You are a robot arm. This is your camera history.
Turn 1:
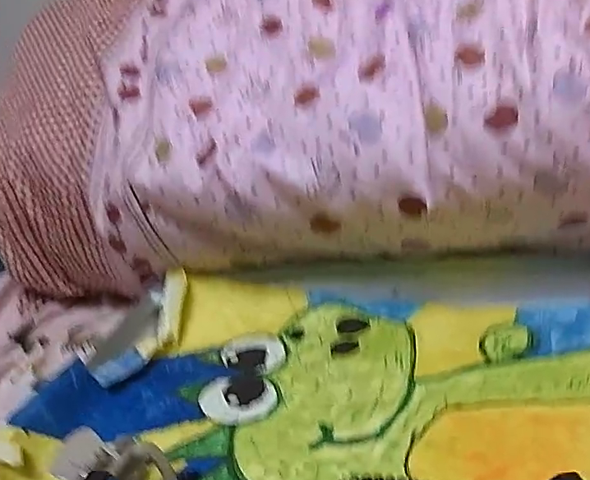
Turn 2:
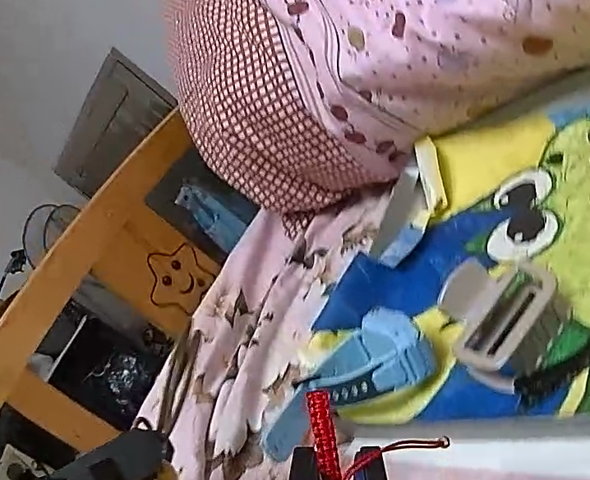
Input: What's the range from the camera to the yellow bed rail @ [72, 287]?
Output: roughly 54.6cm
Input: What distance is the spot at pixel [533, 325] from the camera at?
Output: roughly 20.8cm
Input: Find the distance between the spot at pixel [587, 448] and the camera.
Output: roughly 16.8cm
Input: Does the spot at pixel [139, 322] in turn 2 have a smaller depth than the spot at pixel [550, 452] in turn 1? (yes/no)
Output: no
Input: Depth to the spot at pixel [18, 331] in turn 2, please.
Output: roughly 49.2cm
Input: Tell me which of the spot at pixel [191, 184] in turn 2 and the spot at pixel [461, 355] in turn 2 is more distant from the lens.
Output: the spot at pixel [191, 184] in turn 2
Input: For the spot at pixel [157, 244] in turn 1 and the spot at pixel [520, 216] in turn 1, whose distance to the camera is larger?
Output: the spot at pixel [157, 244] in turn 1
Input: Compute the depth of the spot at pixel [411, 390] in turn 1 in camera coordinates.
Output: roughly 27.2cm
